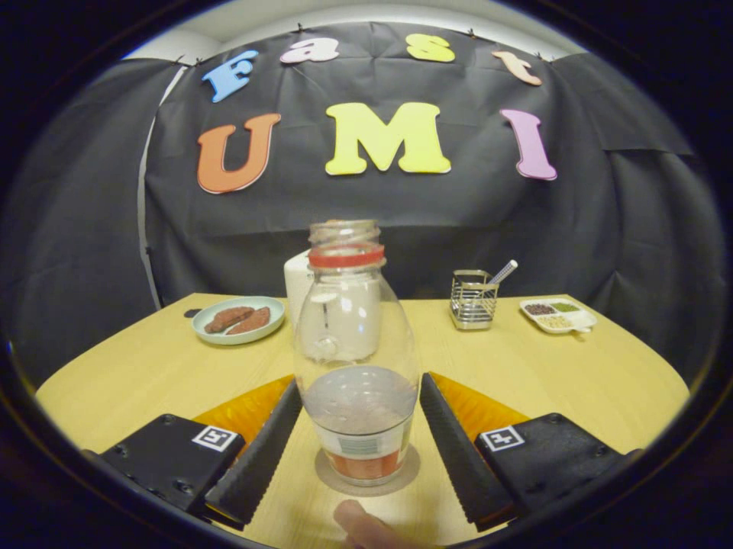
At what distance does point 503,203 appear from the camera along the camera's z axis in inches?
23.93

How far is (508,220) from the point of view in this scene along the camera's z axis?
619mm

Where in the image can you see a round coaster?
(400, 476)

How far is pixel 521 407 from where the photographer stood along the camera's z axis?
201 mm

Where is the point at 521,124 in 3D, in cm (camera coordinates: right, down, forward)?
(49.9, -56.1, 54.1)

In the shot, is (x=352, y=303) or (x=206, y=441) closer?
(x=206, y=441)

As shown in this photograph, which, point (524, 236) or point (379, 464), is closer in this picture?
point (379, 464)

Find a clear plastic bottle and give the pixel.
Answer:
[355, 358]

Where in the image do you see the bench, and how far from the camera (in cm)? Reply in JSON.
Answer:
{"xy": [553, 374], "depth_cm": 24.3}

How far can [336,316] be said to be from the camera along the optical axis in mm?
106

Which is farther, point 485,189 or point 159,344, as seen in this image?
point 485,189

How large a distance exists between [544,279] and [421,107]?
28.13 inches

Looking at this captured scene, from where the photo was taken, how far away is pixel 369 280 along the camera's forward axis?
0.11 m

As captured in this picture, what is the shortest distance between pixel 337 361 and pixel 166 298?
1052 millimetres

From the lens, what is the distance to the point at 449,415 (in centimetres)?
9.4

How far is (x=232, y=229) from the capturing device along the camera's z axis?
27.06 inches

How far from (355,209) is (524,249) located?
50.7 cm

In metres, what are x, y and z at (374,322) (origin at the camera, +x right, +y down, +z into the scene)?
(0.004, 0.024, 0.108)

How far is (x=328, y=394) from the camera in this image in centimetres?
10.3

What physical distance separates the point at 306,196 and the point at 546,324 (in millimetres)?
676
